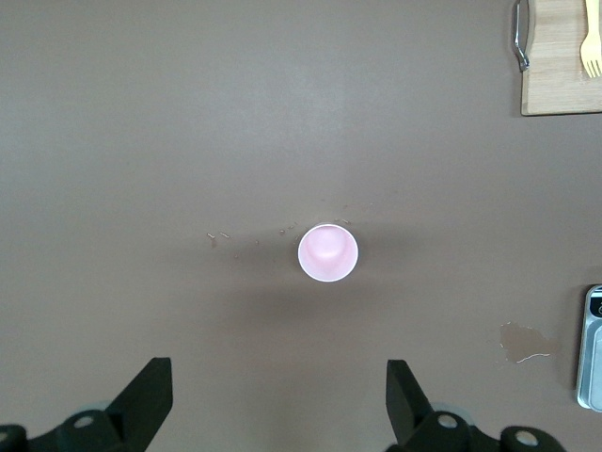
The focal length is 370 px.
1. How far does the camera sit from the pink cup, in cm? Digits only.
52.8
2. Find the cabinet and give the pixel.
no cabinet visible
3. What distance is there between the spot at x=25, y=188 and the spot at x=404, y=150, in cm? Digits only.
56.1
